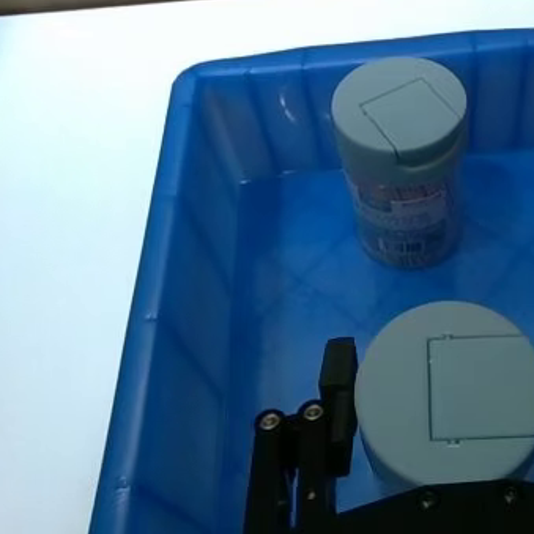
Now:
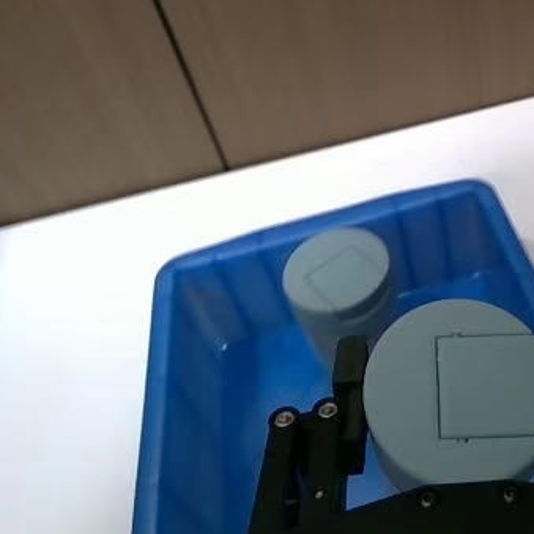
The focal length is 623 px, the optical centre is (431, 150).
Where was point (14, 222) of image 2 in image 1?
[21, 13]
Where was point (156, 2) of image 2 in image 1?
out of view
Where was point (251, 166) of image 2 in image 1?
out of view
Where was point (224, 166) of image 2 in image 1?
out of view
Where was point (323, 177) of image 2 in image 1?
[375, 16]
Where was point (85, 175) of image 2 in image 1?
out of view
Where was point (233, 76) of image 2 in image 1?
out of view
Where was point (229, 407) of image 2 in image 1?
[244, 248]
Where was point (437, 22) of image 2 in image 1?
out of view
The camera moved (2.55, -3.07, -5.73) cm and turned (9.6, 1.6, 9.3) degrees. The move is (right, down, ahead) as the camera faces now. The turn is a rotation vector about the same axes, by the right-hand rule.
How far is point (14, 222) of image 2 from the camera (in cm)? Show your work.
Match in image 1: (21, 13)
Lens distortion: too large to triangulate
Depth ≈ 45.2 cm
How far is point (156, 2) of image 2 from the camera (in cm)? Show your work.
Match in image 1: out of view, so can't triangulate
Depth ≈ 39.2 cm
